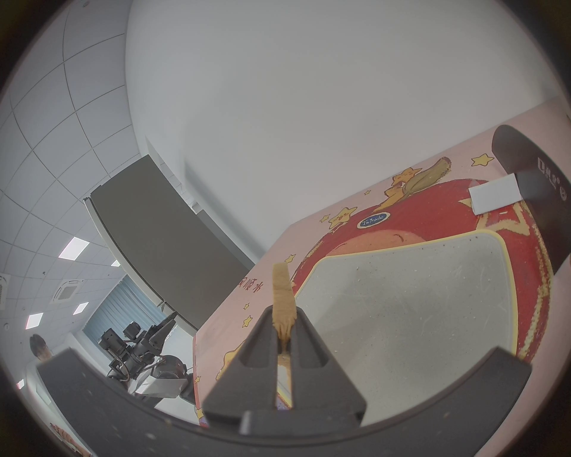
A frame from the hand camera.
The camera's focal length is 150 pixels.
### How far off is the surface at [376, 287] from whoever took this picture?
[a] 144 mm
[b] 261 mm
[a]

### camera to the surface at [392, 238] longer than camera to the surface at [285, 146]?
[a] No
[b] Yes
[a]

### Would you say the surface at [408, 273] or the surface at [420, 224] is farther from the camera?
[a] the surface at [408, 273]
[b] the surface at [420, 224]
[b]

### What depth does the camera see the surface at [365, 316] at?
[a] 127 mm
[b] 243 mm
[a]

